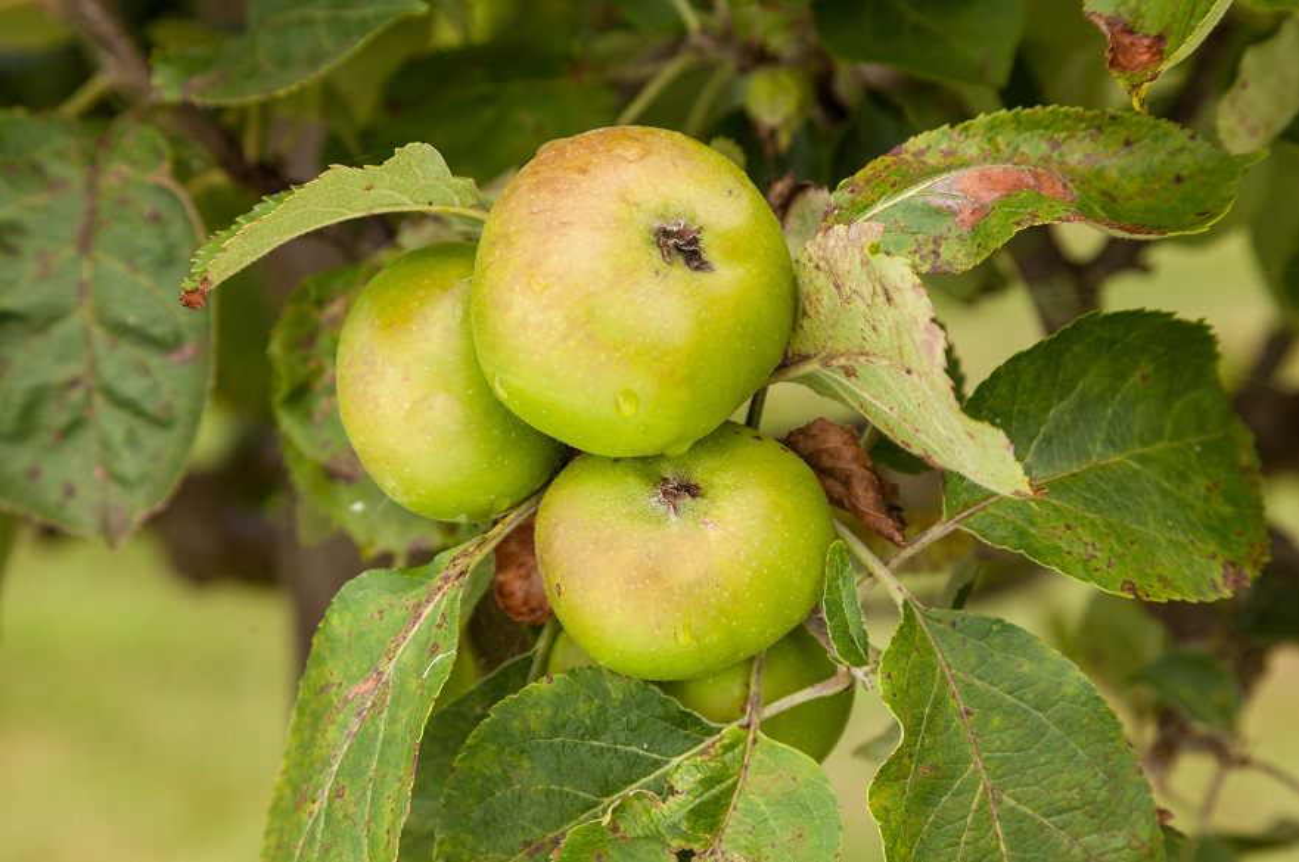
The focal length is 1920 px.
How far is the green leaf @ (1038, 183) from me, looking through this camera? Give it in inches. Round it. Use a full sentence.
The z-distance from the camera to the green leaf @ (1038, 183) is 16 inches.
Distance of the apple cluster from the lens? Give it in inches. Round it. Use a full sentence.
The range from the camera to the apple cluster is 15 inches.
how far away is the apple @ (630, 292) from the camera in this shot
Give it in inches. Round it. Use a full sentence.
From the viewpoint of this photo, the apple @ (630, 292) is 15 inches away.
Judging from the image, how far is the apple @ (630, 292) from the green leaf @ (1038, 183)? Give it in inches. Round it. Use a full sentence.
In the real scene, the apple @ (630, 292) and the green leaf @ (1038, 183) are separated by 4 inches, point to point.
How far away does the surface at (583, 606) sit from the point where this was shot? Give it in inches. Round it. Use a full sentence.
The camera sees the surface at (583, 606) at a depth of 16 inches.
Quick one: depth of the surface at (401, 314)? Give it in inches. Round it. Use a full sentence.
Judging by eye, the surface at (401, 314) is 17 inches from the camera.
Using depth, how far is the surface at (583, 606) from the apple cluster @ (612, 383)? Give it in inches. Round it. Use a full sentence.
The vector from the surface at (583, 606) to the apple cluster @ (612, 383) has a length of 2 inches.
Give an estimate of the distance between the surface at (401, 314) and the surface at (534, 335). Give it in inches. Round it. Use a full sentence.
The surface at (401, 314) and the surface at (534, 335) are 2 inches apart.
